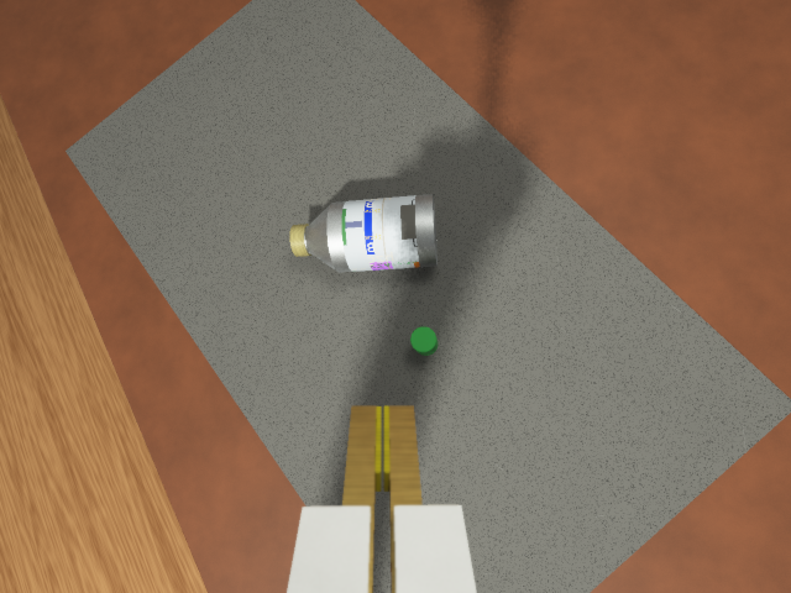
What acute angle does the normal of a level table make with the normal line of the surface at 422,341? 0 deg
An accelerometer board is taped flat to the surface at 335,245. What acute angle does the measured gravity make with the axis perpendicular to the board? 33 deg
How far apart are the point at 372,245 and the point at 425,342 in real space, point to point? 95 mm
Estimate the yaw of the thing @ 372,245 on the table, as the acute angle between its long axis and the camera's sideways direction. 1 deg
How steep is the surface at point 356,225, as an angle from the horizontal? 4 deg
